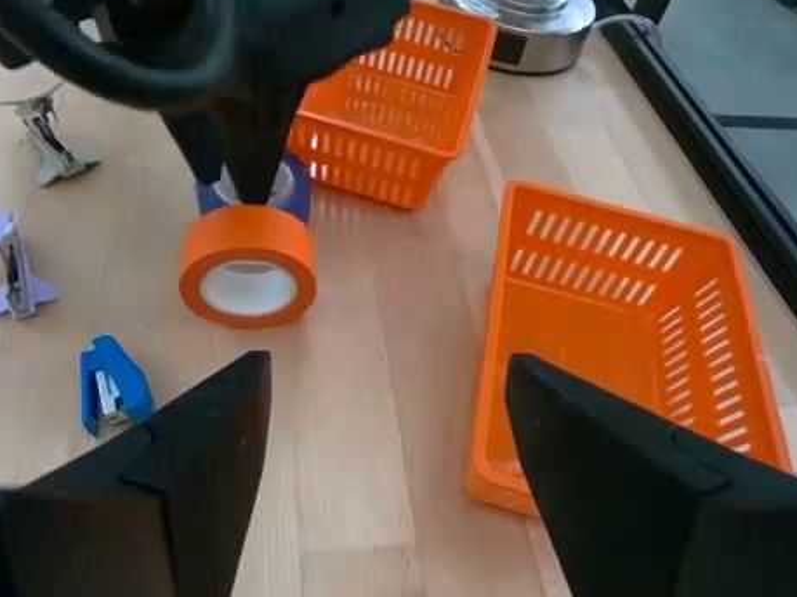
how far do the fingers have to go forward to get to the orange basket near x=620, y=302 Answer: 7.3 in
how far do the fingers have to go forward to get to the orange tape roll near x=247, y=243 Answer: 4.9 in
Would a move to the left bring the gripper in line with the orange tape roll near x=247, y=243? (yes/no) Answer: yes
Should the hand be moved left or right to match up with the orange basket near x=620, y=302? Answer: right
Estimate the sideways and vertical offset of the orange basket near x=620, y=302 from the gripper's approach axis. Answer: 5.5 in to the right and 2.4 in down
